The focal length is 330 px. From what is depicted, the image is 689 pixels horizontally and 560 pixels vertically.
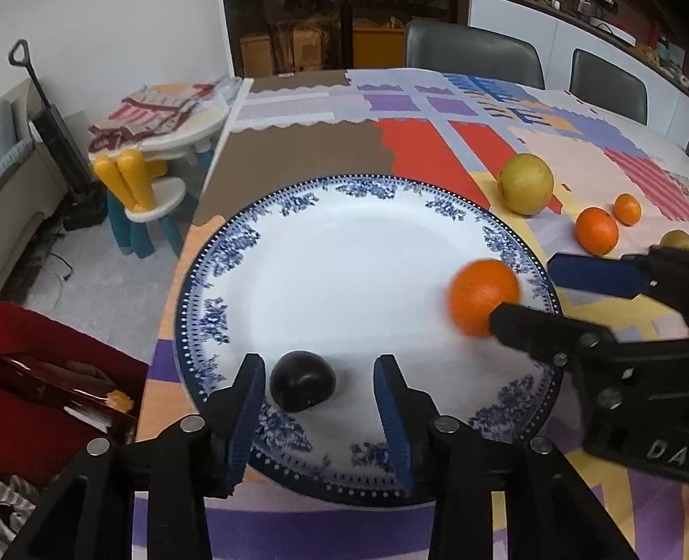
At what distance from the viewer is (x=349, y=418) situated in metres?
0.134

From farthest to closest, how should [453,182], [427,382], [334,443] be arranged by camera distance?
[453,182], [427,382], [334,443]

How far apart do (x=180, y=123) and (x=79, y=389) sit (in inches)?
41.52

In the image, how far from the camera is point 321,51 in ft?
3.389

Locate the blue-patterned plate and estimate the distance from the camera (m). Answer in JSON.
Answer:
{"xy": [227, 259], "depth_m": 0.188}

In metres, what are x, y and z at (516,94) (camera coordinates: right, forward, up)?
(0.332, 0.486, 0.348)

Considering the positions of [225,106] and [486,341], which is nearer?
[486,341]

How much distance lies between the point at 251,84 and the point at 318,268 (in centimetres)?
44.4

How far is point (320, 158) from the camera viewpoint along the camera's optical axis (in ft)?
0.940

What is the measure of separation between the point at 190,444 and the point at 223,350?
3.39 inches

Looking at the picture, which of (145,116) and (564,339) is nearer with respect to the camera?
(564,339)

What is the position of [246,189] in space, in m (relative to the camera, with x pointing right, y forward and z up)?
(-0.079, 0.254, 0.075)

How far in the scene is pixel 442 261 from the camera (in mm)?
200

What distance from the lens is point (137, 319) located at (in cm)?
101.0

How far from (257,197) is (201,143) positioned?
2.995ft

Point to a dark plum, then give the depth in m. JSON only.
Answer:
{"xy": [303, 380], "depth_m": 0.126}

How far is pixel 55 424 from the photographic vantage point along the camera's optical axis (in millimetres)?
207

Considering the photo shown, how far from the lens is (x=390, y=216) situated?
22.6 centimetres

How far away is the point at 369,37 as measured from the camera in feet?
3.057
